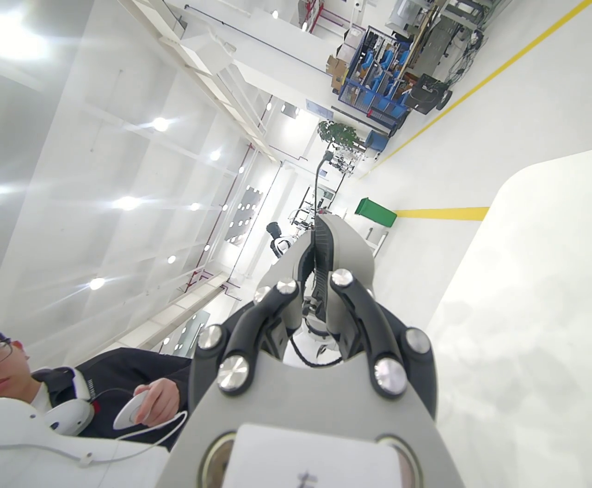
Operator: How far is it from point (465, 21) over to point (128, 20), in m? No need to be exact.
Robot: 4.8 m.
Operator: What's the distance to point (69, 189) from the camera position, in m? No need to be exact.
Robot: 3.0 m.
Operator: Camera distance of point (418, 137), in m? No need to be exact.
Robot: 3.2 m.
